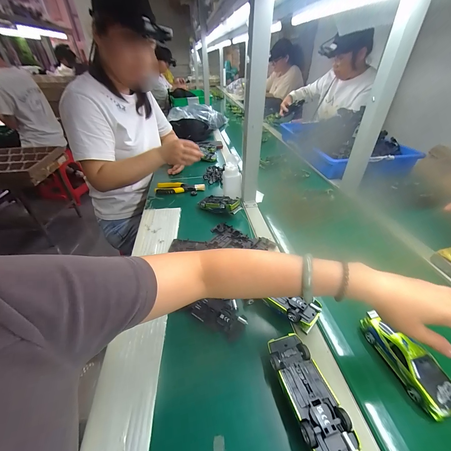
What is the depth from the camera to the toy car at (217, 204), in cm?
63.2
